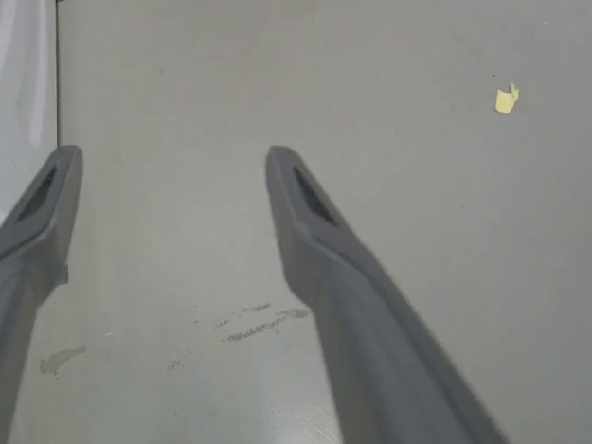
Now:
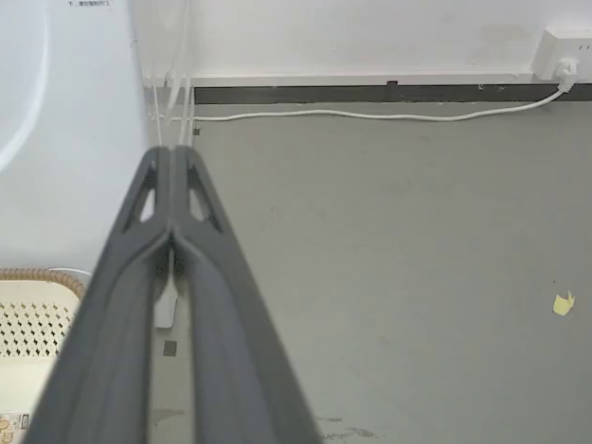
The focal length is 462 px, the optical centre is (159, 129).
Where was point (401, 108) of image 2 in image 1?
out of view
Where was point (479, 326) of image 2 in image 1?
[415, 150]
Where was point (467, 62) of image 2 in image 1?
out of view
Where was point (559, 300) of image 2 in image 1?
[501, 96]
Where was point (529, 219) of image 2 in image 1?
[458, 8]
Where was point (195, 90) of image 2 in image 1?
out of view
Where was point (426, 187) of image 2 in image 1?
out of view
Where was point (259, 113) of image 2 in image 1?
out of view
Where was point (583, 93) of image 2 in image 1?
out of view
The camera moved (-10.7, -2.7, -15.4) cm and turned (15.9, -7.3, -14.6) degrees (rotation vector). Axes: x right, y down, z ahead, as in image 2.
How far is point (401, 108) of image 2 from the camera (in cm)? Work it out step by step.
Same point in image 1: out of view, so can't triangulate
Estimated depth ~ 90.8 cm
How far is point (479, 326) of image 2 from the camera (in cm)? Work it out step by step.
Same point in image 1: (415, 150)
Lens distortion: too large to triangulate
Estimated depth ~ 56.5 cm
